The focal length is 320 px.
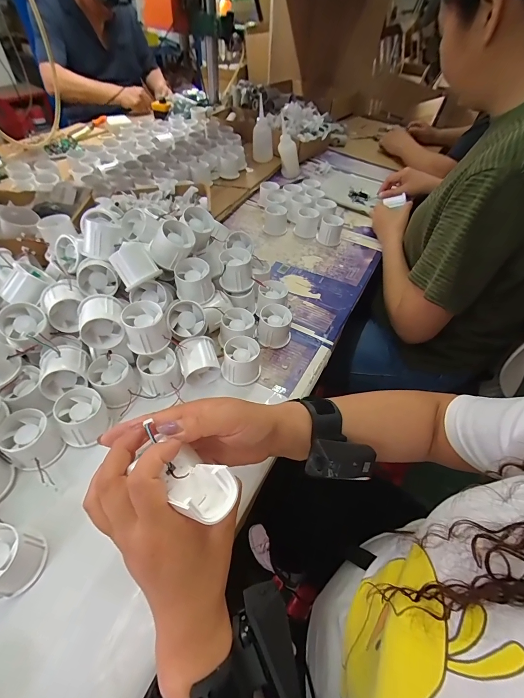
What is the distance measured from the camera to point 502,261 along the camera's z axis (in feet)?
1.464

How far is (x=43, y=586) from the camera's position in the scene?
0.992 feet

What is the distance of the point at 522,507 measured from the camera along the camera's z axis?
20.6 centimetres

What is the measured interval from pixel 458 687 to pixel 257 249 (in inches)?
26.87

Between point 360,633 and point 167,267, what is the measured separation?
1.578ft

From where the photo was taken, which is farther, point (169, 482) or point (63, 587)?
point (63, 587)

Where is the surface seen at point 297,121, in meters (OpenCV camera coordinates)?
(0.112, -0.718, 1.000)

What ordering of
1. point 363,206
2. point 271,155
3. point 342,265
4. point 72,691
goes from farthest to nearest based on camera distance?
point 271,155
point 363,206
point 342,265
point 72,691

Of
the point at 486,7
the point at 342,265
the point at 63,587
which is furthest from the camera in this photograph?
the point at 342,265

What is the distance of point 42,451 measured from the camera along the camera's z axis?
14.61 inches

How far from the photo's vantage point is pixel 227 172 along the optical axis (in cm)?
90.0

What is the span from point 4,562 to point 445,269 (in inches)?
23.65

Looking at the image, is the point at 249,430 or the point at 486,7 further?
the point at 486,7

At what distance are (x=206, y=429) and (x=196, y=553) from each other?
8.4cm

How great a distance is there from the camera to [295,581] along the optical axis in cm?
71.1

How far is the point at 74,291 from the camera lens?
1.425 ft

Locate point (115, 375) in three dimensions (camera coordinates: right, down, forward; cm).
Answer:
(-19.6, 3.5, 42.3)

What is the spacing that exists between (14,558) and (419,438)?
406mm

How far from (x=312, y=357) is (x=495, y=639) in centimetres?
36.2

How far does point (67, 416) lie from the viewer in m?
0.366

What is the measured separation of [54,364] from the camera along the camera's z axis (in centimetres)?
38.4

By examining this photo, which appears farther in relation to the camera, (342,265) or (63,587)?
(342,265)

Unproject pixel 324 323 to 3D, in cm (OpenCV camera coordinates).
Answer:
(11.0, -4.5, 56.2)
